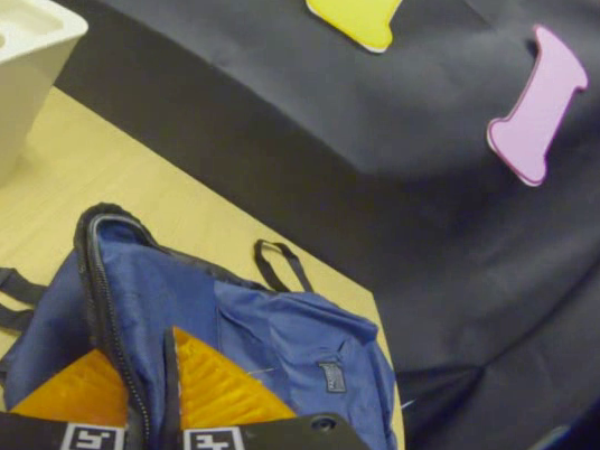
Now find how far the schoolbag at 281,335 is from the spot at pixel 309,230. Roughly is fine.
around 338 mm
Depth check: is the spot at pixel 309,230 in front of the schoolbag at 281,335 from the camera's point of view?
no
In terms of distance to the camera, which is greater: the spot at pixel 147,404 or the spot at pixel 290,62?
the spot at pixel 290,62
